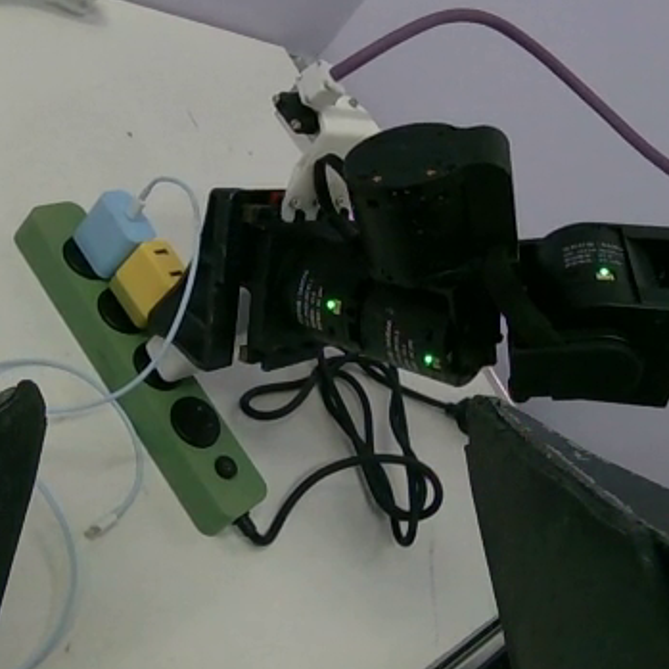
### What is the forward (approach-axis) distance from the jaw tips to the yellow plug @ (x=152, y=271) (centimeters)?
24.4 cm

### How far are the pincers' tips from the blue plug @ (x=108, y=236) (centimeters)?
36.4 cm

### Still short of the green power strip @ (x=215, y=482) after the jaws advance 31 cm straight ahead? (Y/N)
N

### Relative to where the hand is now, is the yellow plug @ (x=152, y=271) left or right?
Left

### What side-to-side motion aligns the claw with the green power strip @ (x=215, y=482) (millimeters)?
Left by 38 mm

